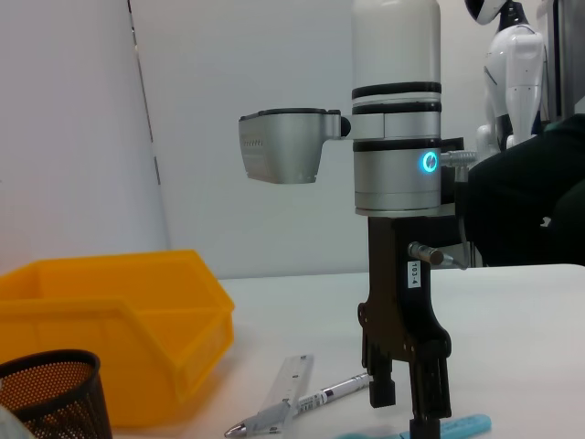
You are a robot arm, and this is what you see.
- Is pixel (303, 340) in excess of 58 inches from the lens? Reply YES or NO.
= NO
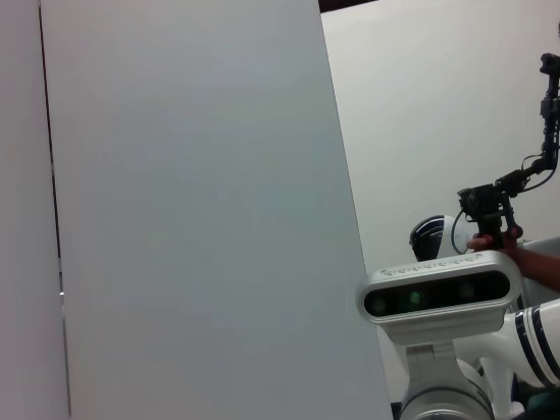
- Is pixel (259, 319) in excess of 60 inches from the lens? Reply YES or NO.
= NO
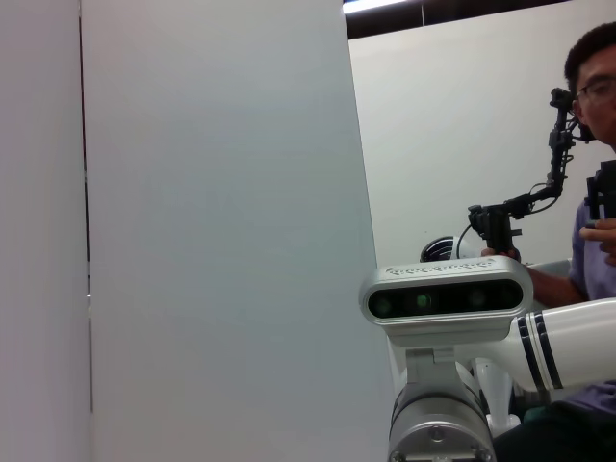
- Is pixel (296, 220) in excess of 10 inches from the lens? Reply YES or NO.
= YES
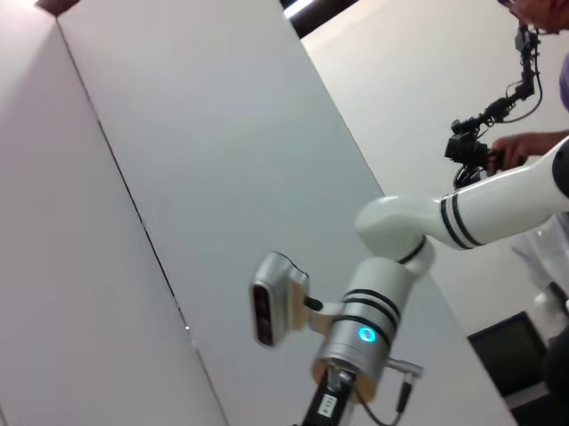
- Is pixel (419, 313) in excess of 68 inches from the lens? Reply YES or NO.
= NO
